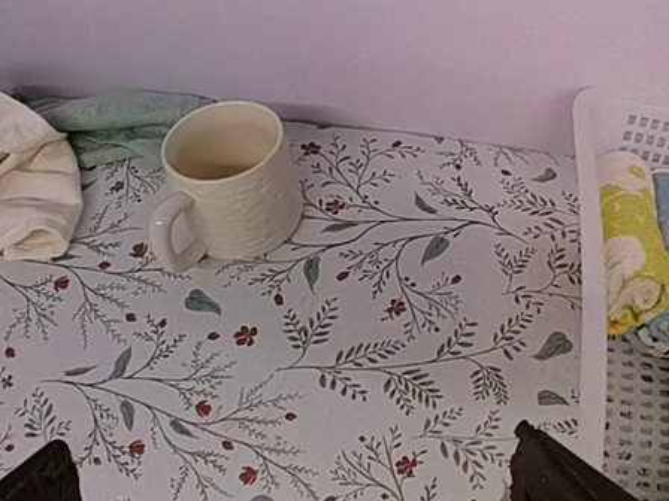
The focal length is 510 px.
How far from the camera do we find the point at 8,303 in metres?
0.374

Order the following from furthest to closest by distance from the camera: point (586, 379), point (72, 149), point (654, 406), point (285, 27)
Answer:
point (72, 149)
point (285, 27)
point (654, 406)
point (586, 379)

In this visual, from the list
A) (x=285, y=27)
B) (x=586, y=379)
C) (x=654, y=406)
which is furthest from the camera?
(x=285, y=27)

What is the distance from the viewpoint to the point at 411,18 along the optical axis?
1.222 ft

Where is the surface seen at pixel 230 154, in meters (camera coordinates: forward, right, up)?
(0.393, -0.082, 0.076)

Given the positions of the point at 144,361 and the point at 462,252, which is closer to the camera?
the point at 144,361

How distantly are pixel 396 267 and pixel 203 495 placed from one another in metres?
0.210

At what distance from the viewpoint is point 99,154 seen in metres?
0.459

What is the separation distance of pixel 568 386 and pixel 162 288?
0.305 metres

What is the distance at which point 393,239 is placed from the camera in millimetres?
395

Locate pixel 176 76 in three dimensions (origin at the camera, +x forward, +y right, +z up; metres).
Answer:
(0.474, -0.157, 0.174)

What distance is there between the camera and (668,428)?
0.918ft

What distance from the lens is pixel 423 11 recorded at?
1.195ft

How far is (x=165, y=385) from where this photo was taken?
0.329 meters

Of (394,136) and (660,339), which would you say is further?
(394,136)

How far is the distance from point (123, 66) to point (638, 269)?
1.623 ft

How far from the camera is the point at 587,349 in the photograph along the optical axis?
22.2cm

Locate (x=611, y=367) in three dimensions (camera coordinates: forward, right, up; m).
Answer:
(0.311, 0.191, -0.083)

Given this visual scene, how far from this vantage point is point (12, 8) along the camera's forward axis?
1.416 feet

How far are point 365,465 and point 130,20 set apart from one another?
1.420 feet

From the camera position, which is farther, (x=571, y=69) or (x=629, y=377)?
(x=571, y=69)

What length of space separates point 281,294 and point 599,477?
308 mm

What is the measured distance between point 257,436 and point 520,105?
1.108ft
